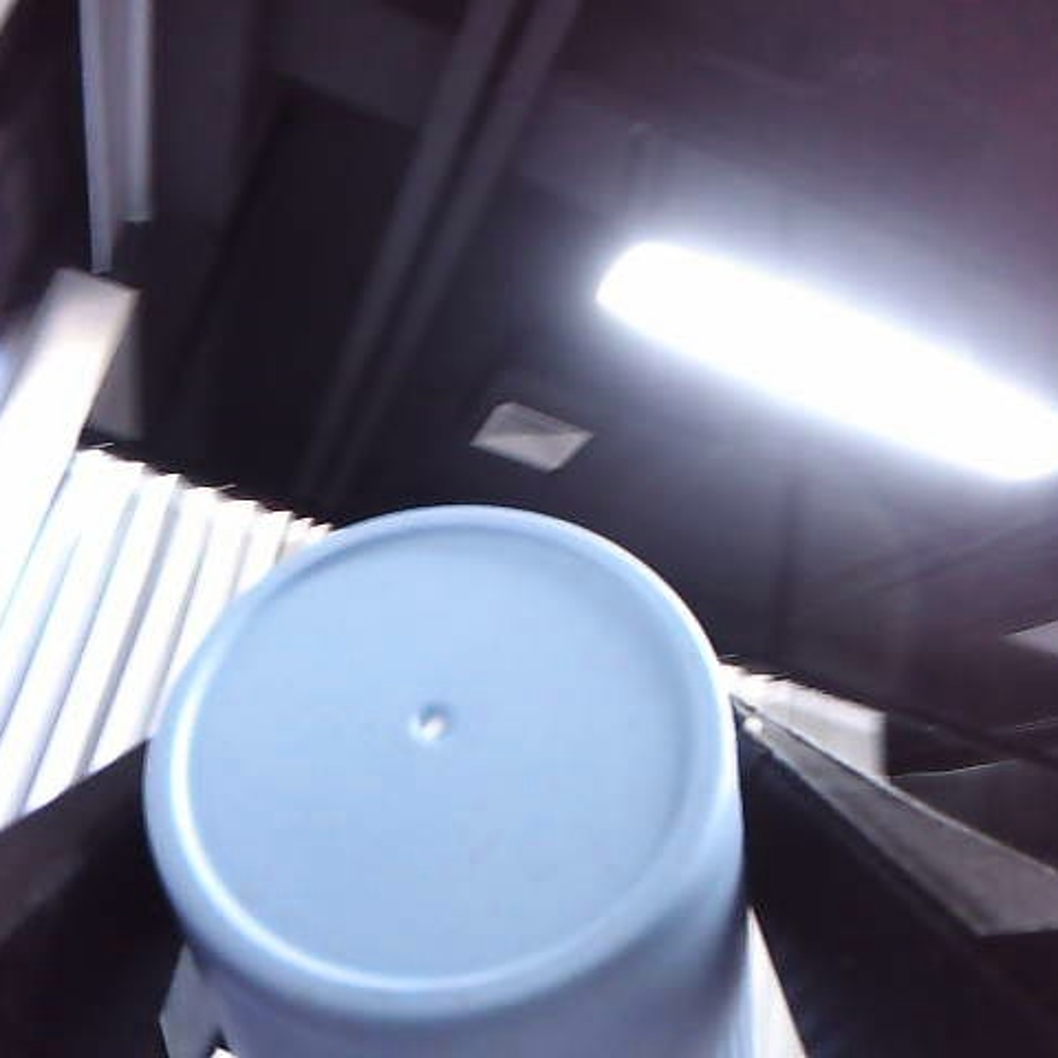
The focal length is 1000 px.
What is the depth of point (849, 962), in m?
0.100
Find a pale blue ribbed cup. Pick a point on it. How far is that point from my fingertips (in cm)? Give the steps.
Where the fingertips would meet: at (467, 732), depth ≈ 13.3 cm
Pale blue ribbed cup: at (444, 805), depth ≈ 9.3 cm
Ahead = object depth - fingertip depth = 9.3 - 13.3 = -4.0 cm
Right of the fingertips ≈ -0.2 cm
Down from the fingertips ≈ -0.1 cm
Straight-line distance = sqrt(ahead^2 + right^2 + down^2) = sqrt((-4.0)^2 + (-0.2)^2 + (-0.1)^2) = 4.0 cm
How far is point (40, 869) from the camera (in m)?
0.089
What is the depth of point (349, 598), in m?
0.108
